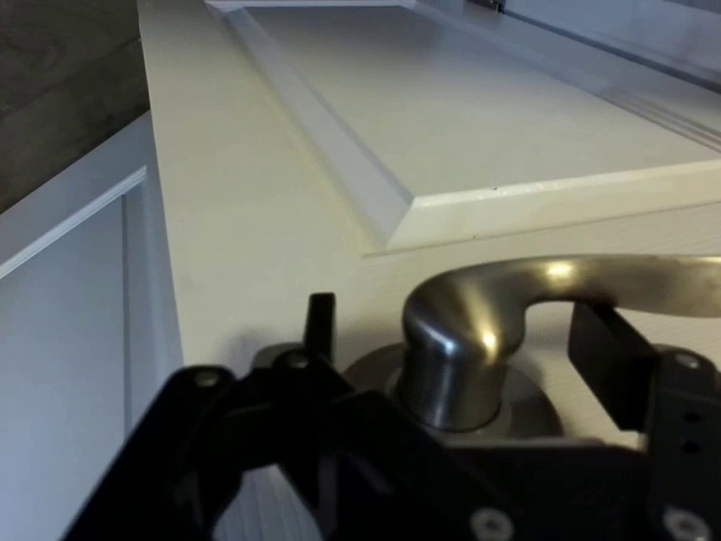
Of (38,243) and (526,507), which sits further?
(38,243)

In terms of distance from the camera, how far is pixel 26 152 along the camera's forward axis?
96.0cm

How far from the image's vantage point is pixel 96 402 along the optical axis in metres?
0.475

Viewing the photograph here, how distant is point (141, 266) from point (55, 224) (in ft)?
0.950

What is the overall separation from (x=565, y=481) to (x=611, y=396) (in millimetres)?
59

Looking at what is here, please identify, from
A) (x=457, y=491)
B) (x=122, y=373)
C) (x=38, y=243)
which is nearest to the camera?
(x=457, y=491)

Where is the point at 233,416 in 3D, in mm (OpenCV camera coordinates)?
(-25, 29, 108)

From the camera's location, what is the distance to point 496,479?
0.290 ft

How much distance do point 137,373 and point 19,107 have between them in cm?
67.9

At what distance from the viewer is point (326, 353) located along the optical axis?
0.129 metres

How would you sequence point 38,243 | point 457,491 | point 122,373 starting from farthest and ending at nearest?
point 38,243, point 122,373, point 457,491

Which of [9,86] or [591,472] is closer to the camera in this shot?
[591,472]

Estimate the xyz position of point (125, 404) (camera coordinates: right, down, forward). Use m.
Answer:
(-0.195, 0.112, 0.457)

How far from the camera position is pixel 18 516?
16.49 inches

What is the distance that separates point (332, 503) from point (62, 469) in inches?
16.46

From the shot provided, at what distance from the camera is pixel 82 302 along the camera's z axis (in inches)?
24.25

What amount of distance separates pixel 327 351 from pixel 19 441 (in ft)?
1.578

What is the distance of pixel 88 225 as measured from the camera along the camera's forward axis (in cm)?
77.8

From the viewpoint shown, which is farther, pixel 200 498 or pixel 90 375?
pixel 90 375

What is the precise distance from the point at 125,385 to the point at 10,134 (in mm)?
688

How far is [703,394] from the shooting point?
0.107 meters

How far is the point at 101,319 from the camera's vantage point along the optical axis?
0.568 metres

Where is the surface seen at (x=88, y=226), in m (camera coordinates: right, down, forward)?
(-0.381, -0.062, 0.771)
